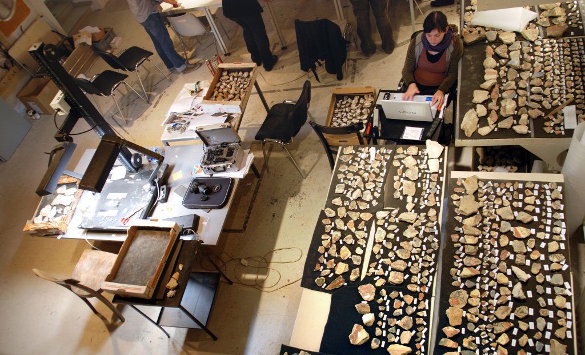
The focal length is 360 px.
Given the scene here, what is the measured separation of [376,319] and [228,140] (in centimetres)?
224

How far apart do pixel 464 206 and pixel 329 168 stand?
73.7 inches

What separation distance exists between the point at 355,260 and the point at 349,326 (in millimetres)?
409

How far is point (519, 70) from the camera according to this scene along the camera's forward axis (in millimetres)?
2961

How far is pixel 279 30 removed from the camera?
550cm

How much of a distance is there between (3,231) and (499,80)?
572 centimetres

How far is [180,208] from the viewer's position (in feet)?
11.0

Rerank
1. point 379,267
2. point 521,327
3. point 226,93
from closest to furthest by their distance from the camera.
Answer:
point 521,327 < point 379,267 < point 226,93

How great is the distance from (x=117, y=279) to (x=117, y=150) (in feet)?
3.23

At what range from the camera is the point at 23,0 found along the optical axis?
6.03m

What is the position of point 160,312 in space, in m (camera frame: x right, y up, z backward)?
(-1.18, -1.21, -3.23)

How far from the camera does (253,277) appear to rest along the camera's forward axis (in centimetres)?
347

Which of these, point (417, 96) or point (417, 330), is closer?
point (417, 330)

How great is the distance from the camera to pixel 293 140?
4461mm

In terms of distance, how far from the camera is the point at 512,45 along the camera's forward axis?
3127mm

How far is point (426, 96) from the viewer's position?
3166mm

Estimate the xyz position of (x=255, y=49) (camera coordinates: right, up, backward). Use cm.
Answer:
(-55, 189, -534)

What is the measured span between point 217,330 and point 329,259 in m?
1.48

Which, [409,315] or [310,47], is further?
[310,47]

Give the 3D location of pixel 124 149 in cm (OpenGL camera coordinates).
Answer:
(-167, 28, -360)

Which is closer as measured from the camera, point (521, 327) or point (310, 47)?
point (521, 327)

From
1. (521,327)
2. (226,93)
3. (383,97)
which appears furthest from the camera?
(226,93)

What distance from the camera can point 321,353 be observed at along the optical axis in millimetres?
2078
